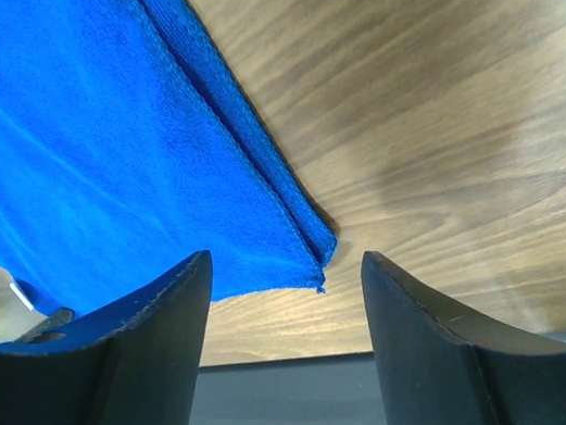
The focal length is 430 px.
Prompt: Tell me how far it is between the blue towel at (67, 146) and the surface at (450, 190). Tell me briefly.
Response: Roughly 19.3 cm in a straight line.

Prompt: Is the distance from the camera to the surface at (332, 409) greater than the distance to the surface at (19, 45)? Yes or no?
Response: Yes.

Prompt: Where along the depth axis is the blue towel at (67, 146), counting from the camera? Tell me briefly.
Response: Approximately 22.3 cm.

Prompt: How far away from the viewer does the surface at (468, 128) sit? Tell me briefly.
Response: 14.9 cm or so.

Prompt: Does the surface at (131, 62) sit beyond the 10 cm mark from the camera? Yes or no?
Response: Yes.

Prompt: Give the depth of the surface at (82, 154) relative to the camera. Tell me briefly.
Response: 22.3 cm.

Prompt: Could you estimate how far the surface at (374, 42) is from the camera? Answer in a sentence.
Response: That's 14.3 cm.

Prompt: How much distance lies between the surface at (131, 62) and the surface at (82, 154), point to point? Tell me briefly.
Response: About 7.5 cm.

